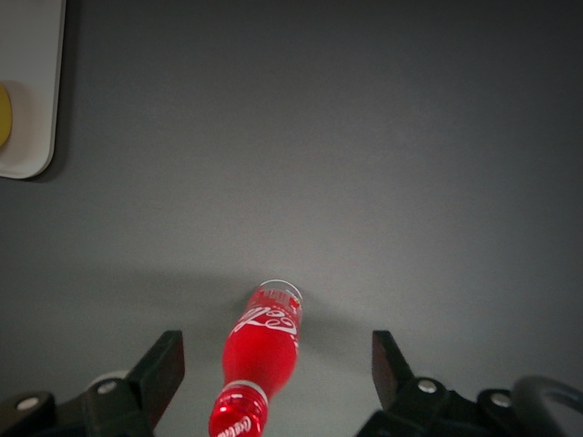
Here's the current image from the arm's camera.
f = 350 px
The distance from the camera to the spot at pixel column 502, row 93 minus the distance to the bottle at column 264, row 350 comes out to 11.8 cm.
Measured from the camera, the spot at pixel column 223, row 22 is 33.0 cm away.
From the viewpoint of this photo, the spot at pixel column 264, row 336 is 21.6 cm away.
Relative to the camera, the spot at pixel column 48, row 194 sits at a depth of 35.0 cm.
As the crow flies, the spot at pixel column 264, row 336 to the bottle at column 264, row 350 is 1.2 cm.
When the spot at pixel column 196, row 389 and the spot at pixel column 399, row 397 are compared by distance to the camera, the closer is the spot at pixel column 399, row 397.
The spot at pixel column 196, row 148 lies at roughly 34.0 cm from the camera.
